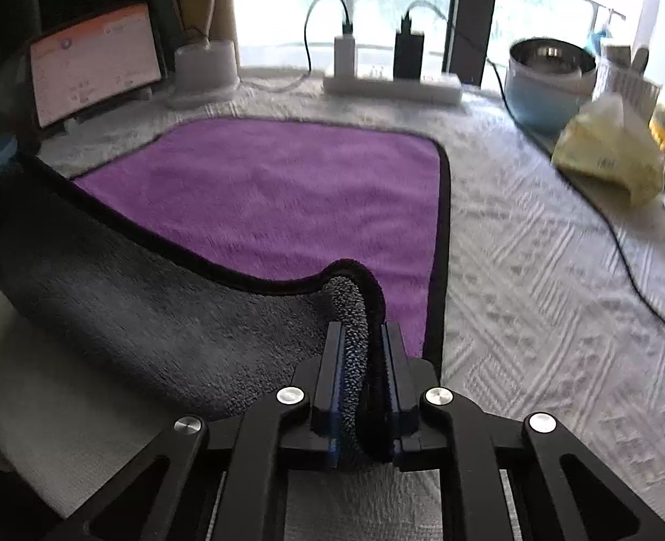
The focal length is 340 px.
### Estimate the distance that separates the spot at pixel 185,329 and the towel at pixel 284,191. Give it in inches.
5.1 inches

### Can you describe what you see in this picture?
My black gripper is holding the edge of a dark grey cloth with black trim, next to a purple cloth on a table with a pale textured cover, with a screen, a power strip and a few containers near a window behind.

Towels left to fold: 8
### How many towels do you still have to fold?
8 towels

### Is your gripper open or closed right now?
Closed on a cloth

